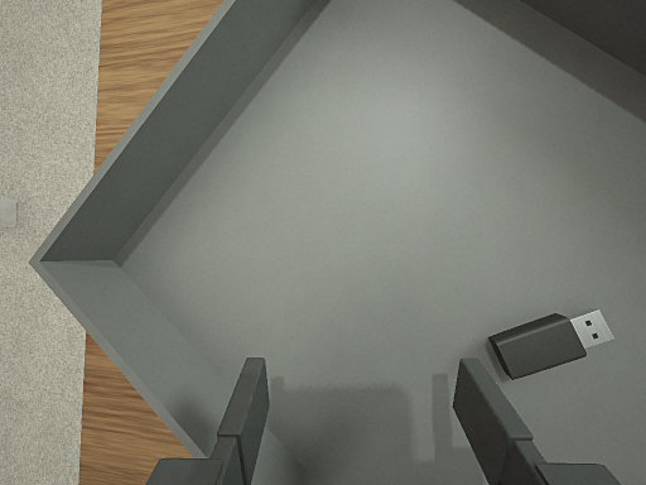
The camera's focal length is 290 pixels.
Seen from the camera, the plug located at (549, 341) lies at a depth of 11.2 centimeters.
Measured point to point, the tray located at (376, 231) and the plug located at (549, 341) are 8.0 centimeters apart.
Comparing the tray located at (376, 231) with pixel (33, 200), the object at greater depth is pixel (33, 200).
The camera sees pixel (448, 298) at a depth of 12.8 centimeters.
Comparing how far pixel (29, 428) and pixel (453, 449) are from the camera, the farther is pixel (29, 428).
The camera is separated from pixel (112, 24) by 17.3 centimeters.
